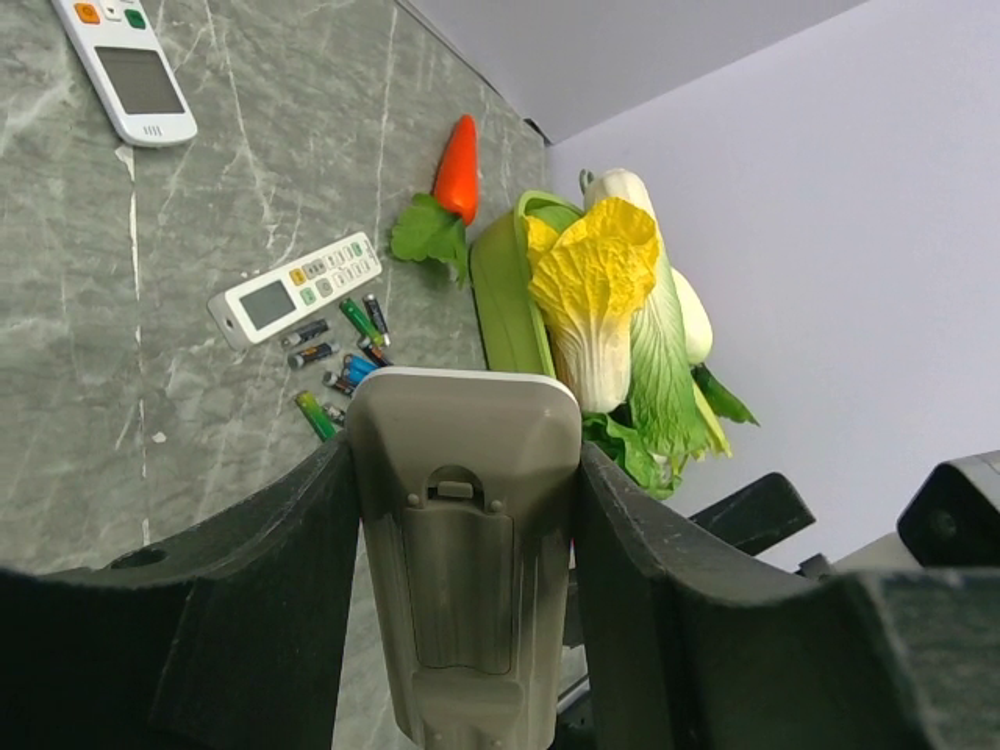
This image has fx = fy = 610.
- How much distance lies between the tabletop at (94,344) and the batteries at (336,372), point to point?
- Around 0.162 m.
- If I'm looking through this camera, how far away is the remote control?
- Its depth is about 0.133 m.
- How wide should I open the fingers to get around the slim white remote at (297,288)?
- I'd estimate 0.035 m.
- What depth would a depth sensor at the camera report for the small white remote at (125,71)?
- 0.330 m, roughly.
